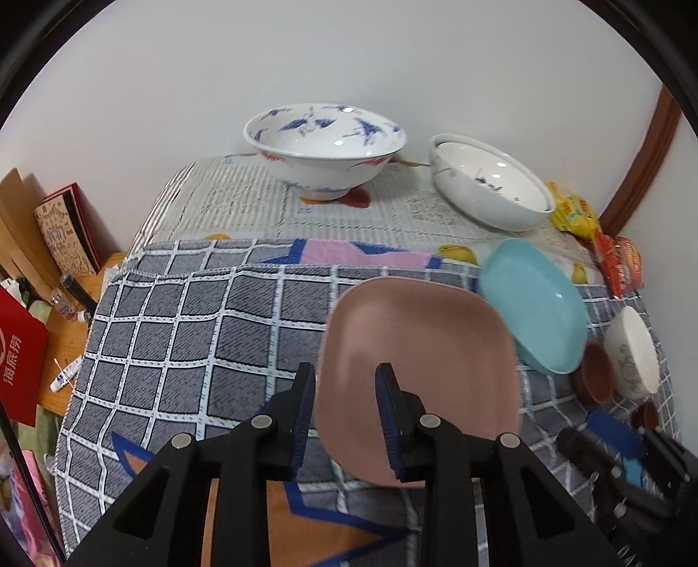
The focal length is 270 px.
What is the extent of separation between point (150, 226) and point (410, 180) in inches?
13.76

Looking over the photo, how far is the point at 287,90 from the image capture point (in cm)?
28.0

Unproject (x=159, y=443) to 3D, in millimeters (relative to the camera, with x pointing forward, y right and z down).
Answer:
(120, -114, 87)

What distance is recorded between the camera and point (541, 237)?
328 mm

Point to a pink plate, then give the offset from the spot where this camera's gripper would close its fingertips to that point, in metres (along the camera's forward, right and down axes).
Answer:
[419,356], offset (0.051, 0.053, 0.003)

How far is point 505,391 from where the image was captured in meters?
0.16

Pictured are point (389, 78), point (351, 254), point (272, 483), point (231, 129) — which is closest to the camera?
point (272, 483)

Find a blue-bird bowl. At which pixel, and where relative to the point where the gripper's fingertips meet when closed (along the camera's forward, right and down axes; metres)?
(324,148), offset (0.194, -0.027, -0.249)

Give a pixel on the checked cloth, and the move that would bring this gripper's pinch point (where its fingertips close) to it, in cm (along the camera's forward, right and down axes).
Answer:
(182, 331), offset (4.5, -12.2, -1.4)

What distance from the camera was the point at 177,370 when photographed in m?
0.16

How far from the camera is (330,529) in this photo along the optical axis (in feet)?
0.39

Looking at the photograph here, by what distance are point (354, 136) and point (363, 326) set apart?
276 millimetres

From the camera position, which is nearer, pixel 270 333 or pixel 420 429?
pixel 420 429

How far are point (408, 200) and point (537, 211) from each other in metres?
0.16

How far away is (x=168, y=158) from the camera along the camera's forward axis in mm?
325

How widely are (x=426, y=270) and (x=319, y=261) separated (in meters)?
0.10

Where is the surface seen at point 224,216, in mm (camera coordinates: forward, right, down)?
(262, -131, -95)

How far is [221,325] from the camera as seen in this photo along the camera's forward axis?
17.5 centimetres

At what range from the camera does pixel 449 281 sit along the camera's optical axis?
235 mm

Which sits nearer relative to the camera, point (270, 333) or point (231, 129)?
point (270, 333)
